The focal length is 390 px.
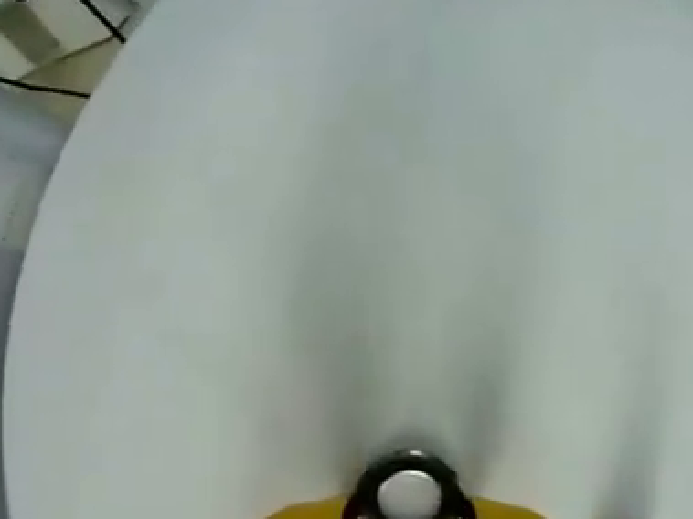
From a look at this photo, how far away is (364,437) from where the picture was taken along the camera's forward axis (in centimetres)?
11.4

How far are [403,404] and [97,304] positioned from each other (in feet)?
0.447

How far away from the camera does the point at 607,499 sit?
0.093 metres

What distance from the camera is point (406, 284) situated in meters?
0.129

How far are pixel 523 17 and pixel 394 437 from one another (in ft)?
0.715

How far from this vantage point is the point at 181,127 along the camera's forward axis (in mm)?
170

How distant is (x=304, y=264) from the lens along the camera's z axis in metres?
0.136

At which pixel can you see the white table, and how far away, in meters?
(436, 161), 0.143 meters

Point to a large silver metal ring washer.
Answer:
[408,465]

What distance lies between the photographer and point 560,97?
0.484 ft

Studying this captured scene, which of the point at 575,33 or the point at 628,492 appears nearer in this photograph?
the point at 628,492

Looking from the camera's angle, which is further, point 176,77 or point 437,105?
point 176,77

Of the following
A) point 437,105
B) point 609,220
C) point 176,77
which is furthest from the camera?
point 176,77

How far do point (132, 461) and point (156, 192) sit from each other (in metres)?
0.113

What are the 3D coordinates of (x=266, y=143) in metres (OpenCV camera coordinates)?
(-0.034, -0.049, 0.157)

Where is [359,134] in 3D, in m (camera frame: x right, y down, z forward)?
(0.004, -0.051, 0.151)

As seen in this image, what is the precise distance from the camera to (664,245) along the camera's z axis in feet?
0.391

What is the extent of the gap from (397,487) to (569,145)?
148mm

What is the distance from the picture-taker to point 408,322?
0.408 feet
